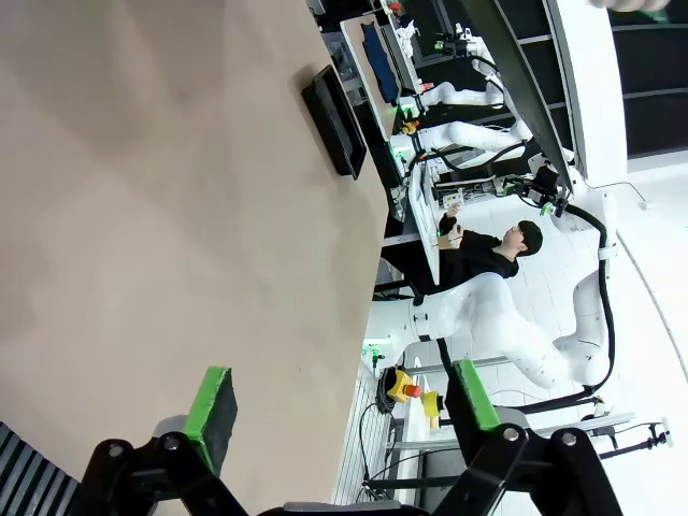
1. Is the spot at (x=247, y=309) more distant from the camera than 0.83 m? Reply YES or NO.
NO
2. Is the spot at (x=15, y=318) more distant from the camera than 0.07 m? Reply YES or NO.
YES
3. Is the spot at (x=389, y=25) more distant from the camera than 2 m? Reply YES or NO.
YES
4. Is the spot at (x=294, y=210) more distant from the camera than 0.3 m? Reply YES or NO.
YES
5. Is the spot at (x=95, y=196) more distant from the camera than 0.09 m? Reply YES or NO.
YES
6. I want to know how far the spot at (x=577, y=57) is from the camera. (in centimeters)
296.9
